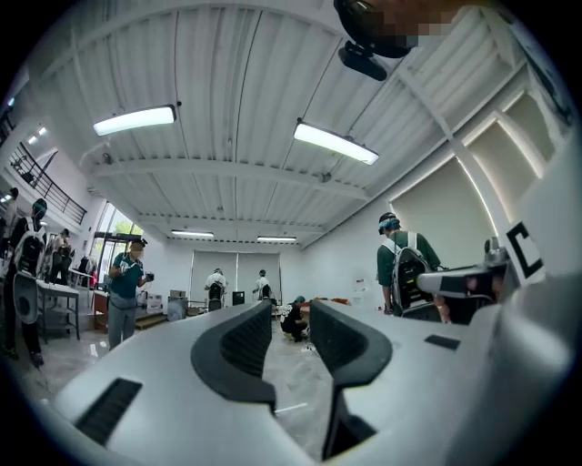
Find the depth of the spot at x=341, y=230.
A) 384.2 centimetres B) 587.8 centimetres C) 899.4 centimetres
A)

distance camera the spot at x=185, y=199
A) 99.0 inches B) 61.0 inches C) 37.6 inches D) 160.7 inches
A)

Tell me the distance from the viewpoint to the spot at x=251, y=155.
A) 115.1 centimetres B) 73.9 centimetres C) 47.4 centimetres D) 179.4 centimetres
D)

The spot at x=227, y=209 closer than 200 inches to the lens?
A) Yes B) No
A)

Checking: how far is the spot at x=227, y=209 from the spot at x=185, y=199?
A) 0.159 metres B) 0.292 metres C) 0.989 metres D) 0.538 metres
C)

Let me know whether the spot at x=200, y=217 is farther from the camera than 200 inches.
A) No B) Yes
A)

